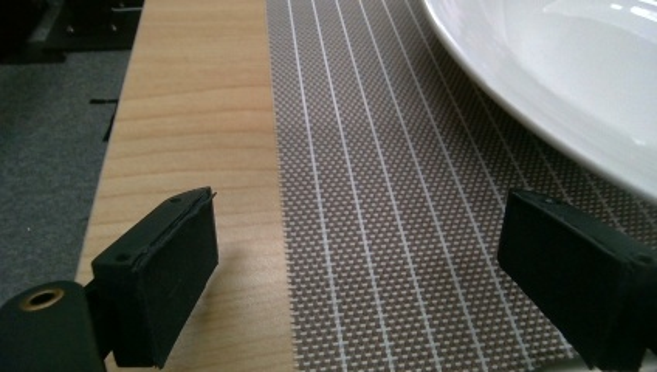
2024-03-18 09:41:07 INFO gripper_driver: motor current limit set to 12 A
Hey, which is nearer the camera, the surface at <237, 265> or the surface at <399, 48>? surface at <237, 265>
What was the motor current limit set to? 12 A
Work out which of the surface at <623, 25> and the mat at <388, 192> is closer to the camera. mat at <388, 192>
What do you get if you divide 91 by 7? Dividing 91 by 7 gives 13.
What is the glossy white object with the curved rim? It is a white dish, such as a plate or a shallow bowl.
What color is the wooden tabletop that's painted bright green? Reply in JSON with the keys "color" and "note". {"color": "light tan", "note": "The tabletop isn't painted bright green; it has a light wood-grain look."}
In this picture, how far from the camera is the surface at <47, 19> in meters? 1.254
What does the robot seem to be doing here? The open gripper is hovering over a table, perhaps getting ready to pick something up or having just put it down.
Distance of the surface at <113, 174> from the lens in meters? 0.121
